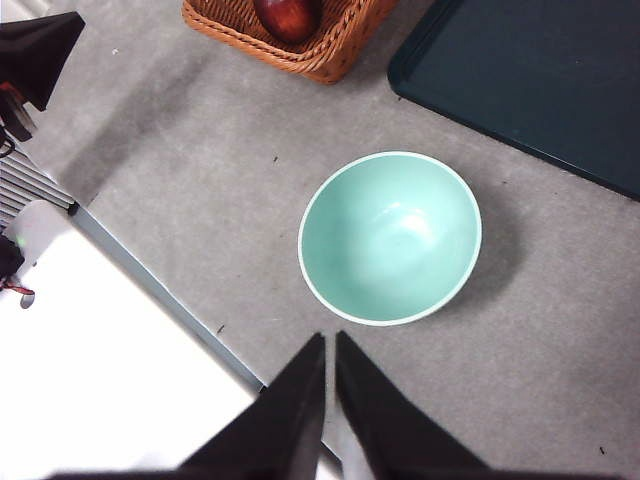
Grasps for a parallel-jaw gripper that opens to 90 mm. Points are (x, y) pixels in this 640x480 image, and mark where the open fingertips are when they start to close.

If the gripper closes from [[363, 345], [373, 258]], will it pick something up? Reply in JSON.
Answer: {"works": true}

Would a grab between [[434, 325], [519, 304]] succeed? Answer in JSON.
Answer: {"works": false, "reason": "finger_hits_object"}

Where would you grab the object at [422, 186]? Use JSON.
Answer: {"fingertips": [[312, 311], [384, 257]]}

